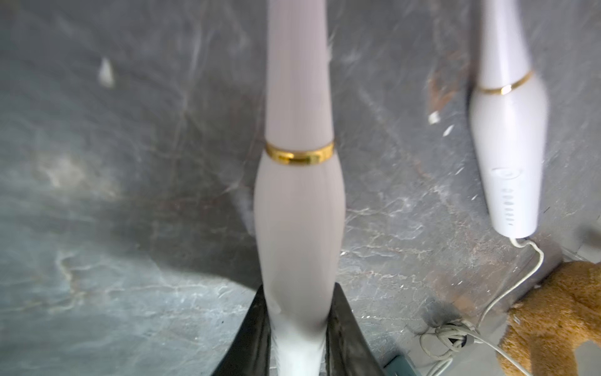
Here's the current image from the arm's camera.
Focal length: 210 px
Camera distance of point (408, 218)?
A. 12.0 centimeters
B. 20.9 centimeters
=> A
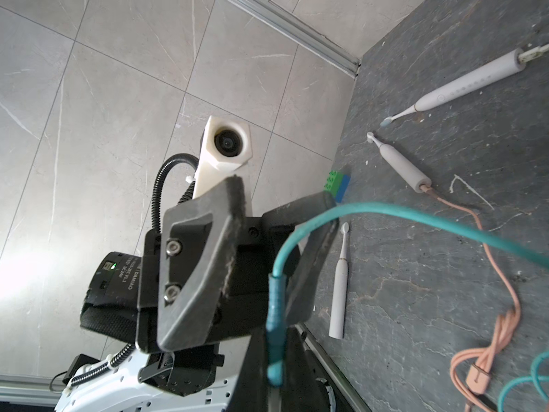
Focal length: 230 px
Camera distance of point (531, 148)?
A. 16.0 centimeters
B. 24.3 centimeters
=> B
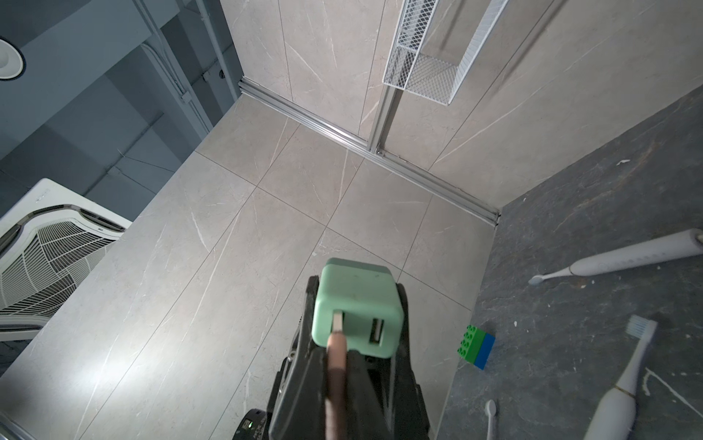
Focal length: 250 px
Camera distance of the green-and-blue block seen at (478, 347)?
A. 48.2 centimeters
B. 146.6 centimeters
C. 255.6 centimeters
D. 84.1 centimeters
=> A
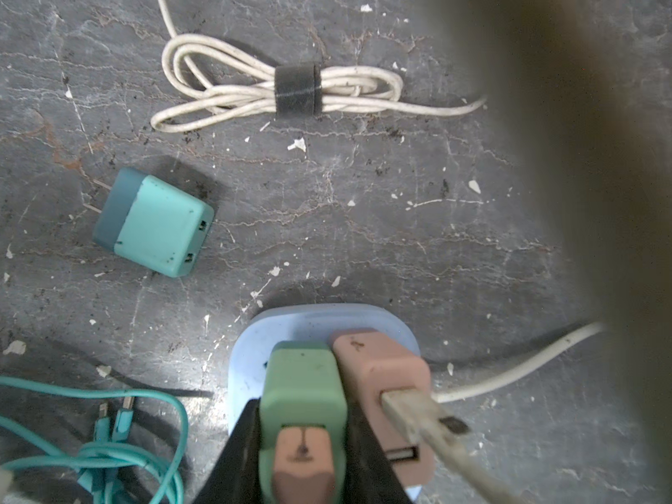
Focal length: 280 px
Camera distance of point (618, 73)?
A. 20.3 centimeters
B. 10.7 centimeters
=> A
